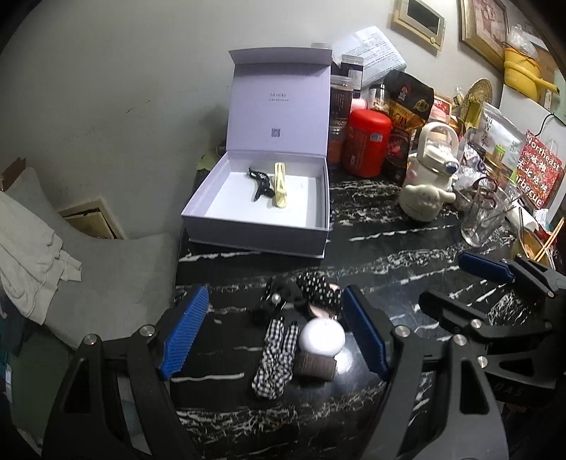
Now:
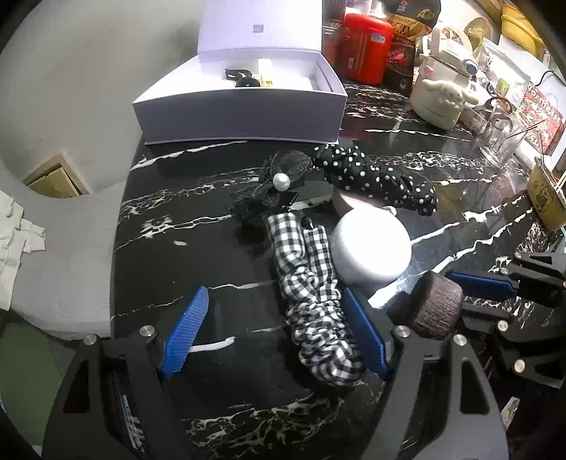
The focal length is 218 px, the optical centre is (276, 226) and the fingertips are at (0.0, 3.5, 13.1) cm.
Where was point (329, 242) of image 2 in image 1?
[297, 334]
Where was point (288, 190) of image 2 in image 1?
[279, 303]
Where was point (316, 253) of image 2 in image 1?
[288, 339]
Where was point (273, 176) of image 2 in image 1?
[272, 294]
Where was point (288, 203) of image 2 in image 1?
[280, 308]
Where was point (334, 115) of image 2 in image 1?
[319, 241]
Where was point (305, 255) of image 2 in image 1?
[280, 340]
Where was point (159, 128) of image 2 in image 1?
[200, 234]
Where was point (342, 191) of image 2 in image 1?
[311, 303]
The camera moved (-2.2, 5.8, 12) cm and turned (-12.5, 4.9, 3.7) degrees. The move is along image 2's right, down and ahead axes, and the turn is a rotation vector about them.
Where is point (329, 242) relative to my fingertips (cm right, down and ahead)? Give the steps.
In image 1: (297, 334)
Lens distortion: small
Corrected for the turn = (297, 334) rotated by (12.5, -4.9, -3.7) degrees = (282, 279)
Parallax in x = 282 − 329 = -47 px
Pixels from centre = 282 − 276 = 6 px
Depth = (focal length × move right − pixels from centre × move ahead) / parallax = (218 × (-2.2) − 6 × 12) / (-47) = (-479.6 − 72) / (-47) = -551.6 / (-47) = 11.7 cm
Right of the camera = (x − centre x) × depth / focal length = (329 − 276) × 11.7 / 218 = 2.8 cm
Down from the camera = (y − centre y) × depth / focal length = (242 − 226) × 11.7 / 218 = 0.9 cm
From the fingertips = (right, down, depth) − fingertips = (2.8, 0.9, 11.7) − (0.0, 3.5, 13.1) = (2.8, -2.6, -1.4) cm
Between the fingers? no
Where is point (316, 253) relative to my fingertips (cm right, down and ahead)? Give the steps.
In image 1: (288, 339)
Lens distortion: significant, but it mostly cancels in the depth
Corrected for the turn = (288, 339) rotated by (12.5, -4.9, -3.7) degrees = (274, 284)
Parallax in x = 274 − 316 = -42 px
Pixels from centre = 274 − 276 = -2 px
Depth = (focal length × move right − pixels from centre × move ahead) / parallax = (218 × (-2.2) − (-2) × 12) / (-42) = (-479.6 − (-24)) / (-42) = -455.6 / (-42) = 10.8 cm
Right of the camera = (x − centre x) × depth / focal length = (316 − 276) × 10.8 / 218 = 2.0 cm
Down from the camera = (y − centre y) × depth / focal length = (253 − 226) × 10.8 / 218 = 1.3 cm
From the fingertips = (right, down, depth) − fingertips = (2.0, 1.3, 10.8) − (0.0, 3.5, 13.1) = (2.0, -2.2, -2.3) cm
Between the fingers? no
